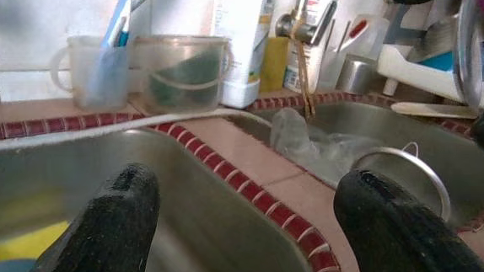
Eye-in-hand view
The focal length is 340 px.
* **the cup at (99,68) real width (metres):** 0.098
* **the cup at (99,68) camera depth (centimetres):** 38.8
